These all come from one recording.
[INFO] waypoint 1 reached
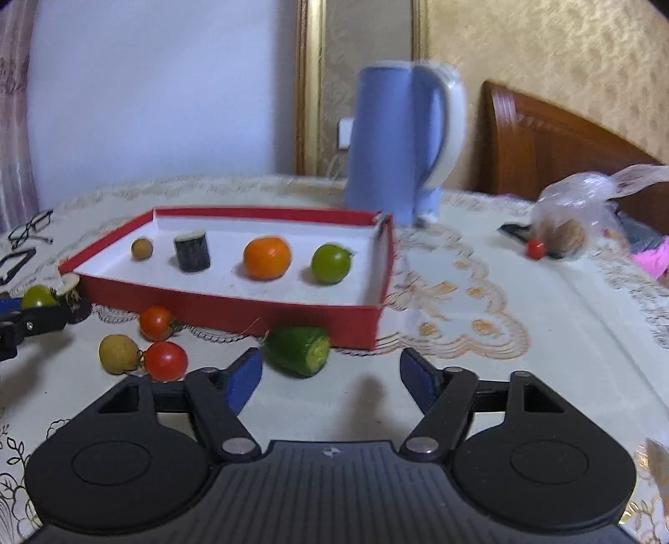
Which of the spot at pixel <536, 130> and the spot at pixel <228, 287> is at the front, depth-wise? The spot at pixel <228, 287>.
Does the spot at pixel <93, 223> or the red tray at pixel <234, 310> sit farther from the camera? The spot at pixel <93, 223>.
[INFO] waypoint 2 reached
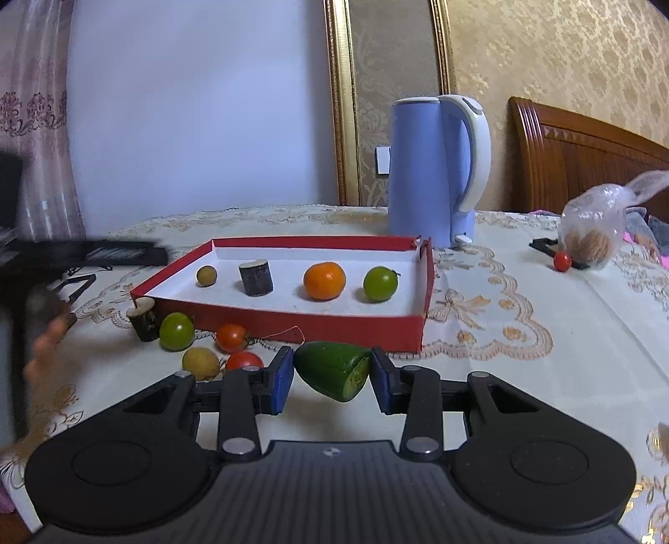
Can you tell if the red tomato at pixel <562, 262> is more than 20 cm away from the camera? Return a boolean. True
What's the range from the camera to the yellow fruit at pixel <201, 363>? ~21.5 cm.
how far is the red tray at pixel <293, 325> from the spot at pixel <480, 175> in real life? ~30.7 cm.
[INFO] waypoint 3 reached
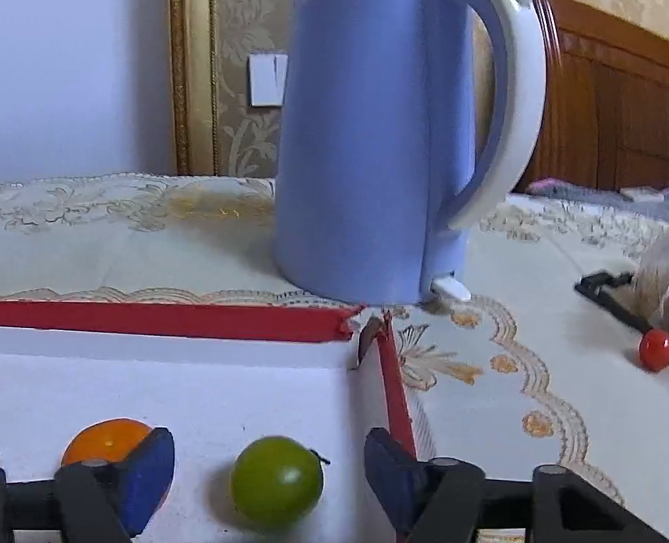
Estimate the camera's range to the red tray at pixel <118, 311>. ~24.3 cm.
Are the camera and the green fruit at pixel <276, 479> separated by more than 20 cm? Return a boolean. False
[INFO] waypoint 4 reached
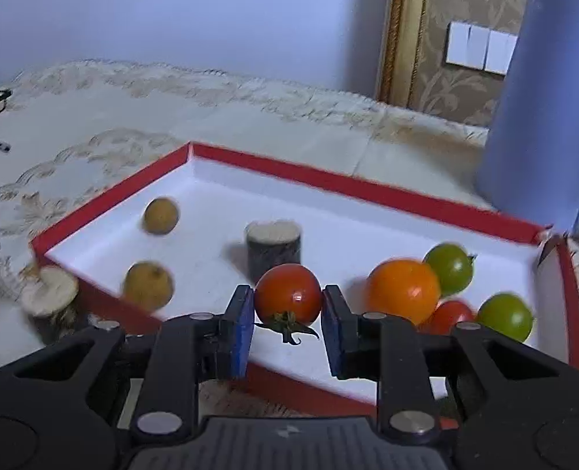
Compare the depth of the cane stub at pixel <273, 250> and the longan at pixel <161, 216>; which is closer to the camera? The cane stub.
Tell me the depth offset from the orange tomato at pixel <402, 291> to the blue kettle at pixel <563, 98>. ~7.0 cm.
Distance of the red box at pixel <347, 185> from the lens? ~33.2 cm.
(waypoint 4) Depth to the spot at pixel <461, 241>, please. ~31.0 cm.
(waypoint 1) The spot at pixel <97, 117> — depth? ~81.0 cm.
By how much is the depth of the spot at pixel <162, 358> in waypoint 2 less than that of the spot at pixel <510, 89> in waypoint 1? 57.2 cm.
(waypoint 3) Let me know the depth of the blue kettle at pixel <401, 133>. ~28.4 cm.
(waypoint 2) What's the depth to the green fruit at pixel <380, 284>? ~30.2 cm.
